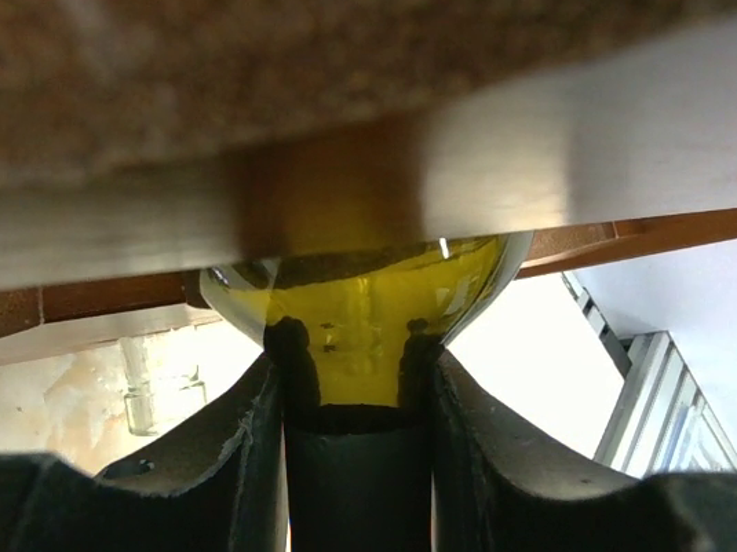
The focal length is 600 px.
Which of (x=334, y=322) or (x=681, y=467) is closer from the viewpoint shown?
(x=334, y=322)

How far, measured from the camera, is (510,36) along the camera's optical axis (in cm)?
4.1

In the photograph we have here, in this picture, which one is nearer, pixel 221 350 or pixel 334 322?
pixel 334 322

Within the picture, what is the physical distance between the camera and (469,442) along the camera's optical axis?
8.5 centimetres

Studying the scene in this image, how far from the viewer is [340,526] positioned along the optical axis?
0.10m

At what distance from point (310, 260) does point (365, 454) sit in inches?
1.39

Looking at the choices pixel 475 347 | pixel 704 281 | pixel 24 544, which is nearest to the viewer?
pixel 24 544

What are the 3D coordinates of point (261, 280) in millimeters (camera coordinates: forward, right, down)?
(99, -18, 1)

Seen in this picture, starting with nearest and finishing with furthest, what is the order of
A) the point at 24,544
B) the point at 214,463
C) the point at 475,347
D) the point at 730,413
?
the point at 24,544
the point at 214,463
the point at 475,347
the point at 730,413

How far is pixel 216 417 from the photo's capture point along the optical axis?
0.309ft

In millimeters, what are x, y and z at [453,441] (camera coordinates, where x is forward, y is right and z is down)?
(93, 13, 26)

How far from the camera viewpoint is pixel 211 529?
0.204 ft

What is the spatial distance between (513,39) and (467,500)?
0.06 m

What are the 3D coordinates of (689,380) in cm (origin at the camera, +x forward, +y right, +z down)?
(55.8, 30.0, 9.8)

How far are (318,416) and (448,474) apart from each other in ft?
0.08

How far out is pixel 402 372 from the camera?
10.6cm

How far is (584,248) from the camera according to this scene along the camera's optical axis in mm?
228

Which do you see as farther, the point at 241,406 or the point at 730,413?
the point at 730,413

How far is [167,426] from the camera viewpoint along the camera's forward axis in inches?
10.15

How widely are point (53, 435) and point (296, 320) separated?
0.18 m

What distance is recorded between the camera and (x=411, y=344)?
104 millimetres

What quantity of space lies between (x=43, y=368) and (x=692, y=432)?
1.749 feet

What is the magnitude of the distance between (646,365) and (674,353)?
1.73 inches
